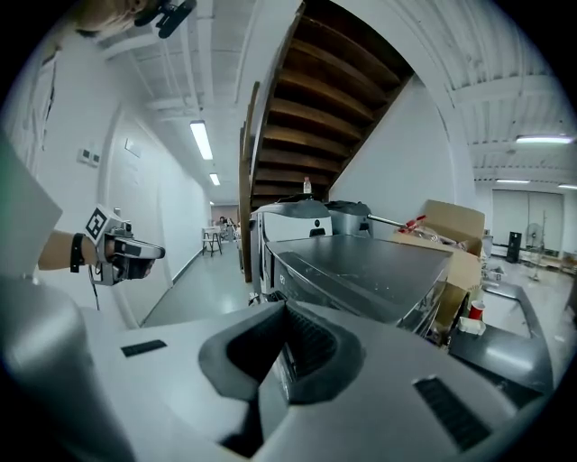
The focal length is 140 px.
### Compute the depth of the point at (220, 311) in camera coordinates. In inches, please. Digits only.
49.4

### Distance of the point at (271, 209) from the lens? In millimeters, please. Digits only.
934

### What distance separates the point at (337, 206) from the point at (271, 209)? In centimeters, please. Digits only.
69.9

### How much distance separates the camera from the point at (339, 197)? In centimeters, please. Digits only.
193.3

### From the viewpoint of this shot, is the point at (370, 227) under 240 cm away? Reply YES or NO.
YES

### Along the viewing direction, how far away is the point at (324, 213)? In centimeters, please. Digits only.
98.2

